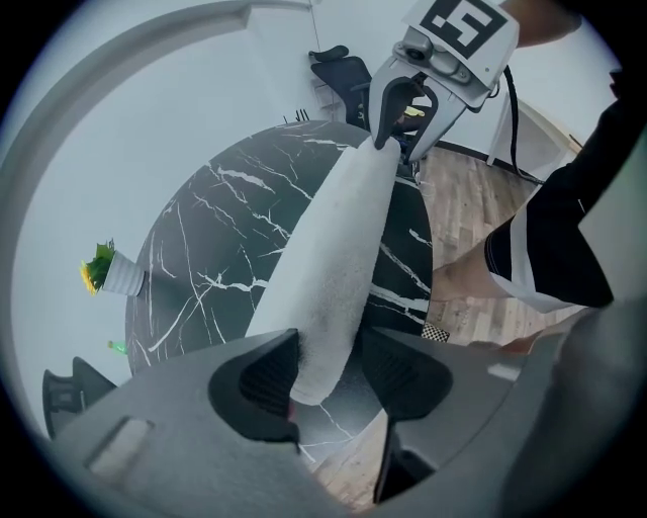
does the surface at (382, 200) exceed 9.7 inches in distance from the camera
No.
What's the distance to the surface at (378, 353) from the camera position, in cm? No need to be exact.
7 centimeters.
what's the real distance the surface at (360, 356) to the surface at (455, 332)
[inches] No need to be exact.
34 inches.
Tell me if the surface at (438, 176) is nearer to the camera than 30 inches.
No.
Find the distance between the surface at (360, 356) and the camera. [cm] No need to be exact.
11 centimeters.
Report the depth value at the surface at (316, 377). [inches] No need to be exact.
3 inches.
